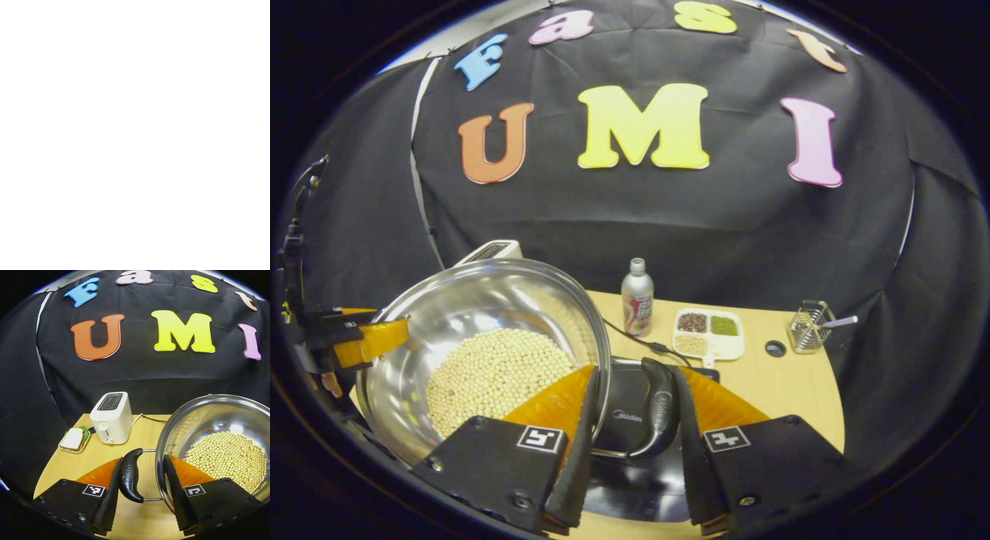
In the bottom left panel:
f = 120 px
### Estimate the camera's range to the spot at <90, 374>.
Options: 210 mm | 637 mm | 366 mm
637 mm

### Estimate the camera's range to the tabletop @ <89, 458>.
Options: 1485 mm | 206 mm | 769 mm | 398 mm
398 mm

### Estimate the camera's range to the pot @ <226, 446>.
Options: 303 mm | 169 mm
169 mm

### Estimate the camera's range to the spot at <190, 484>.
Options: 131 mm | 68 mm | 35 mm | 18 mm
68 mm

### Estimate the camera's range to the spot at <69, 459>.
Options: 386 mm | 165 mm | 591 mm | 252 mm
386 mm

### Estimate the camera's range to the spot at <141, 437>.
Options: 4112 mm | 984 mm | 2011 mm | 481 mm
481 mm

